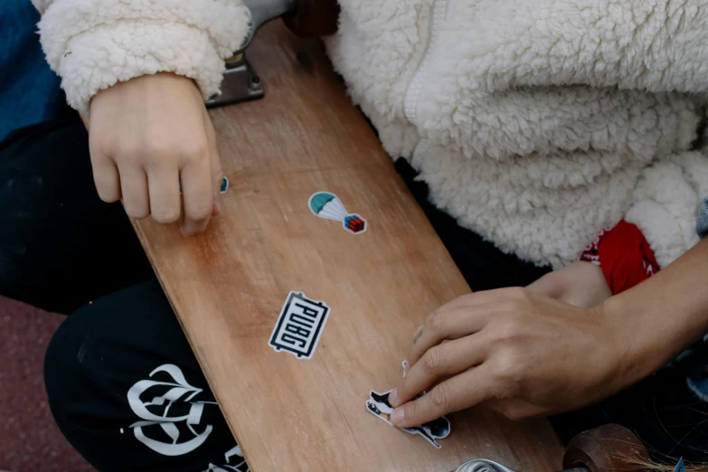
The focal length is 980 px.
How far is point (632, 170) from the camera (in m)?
0.781
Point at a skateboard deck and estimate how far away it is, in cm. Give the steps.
Pixel: (323, 271)
Endpoints: (250, 47), (384, 470)
Apparent span = √((384 - 250)² + (470 - 47)²) = 444 px
Real span ≈ 34.6 cm
Distance = focal length × real span / apparent span = 980 × 34.6 / 444 = 76.4 cm
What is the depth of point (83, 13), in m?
0.716
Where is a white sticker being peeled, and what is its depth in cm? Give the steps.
Pixel: (423, 430)
Endpoints: (369, 394), (446, 437)
Apparent span = √((446 - 369)² + (437 - 394)²) = 88 px
Real span ≈ 6.4 cm
Distance = focal length × real span / apparent span = 980 × 6.4 / 88 = 71.3 cm
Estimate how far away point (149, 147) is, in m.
0.696
